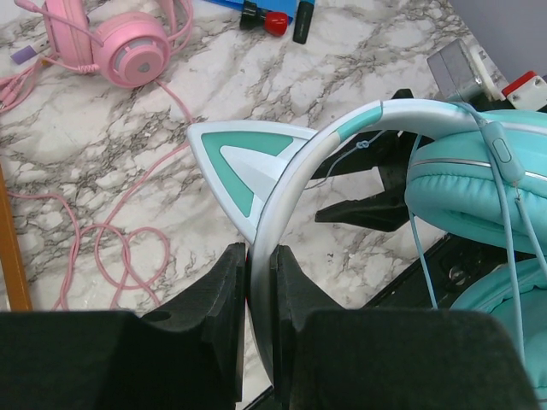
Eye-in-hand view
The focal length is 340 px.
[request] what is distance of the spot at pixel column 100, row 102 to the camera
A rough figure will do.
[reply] I'd estimate 49 cm.
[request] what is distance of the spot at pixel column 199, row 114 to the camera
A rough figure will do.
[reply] I'd estimate 52 cm.
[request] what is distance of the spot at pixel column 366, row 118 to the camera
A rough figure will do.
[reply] I'd estimate 14 cm.
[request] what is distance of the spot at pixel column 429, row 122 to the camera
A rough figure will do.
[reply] I'd estimate 15 cm.
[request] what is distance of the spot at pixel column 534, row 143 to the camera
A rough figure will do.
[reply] I'd estimate 14 cm.
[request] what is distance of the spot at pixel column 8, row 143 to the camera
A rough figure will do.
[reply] I'd estimate 45 cm.
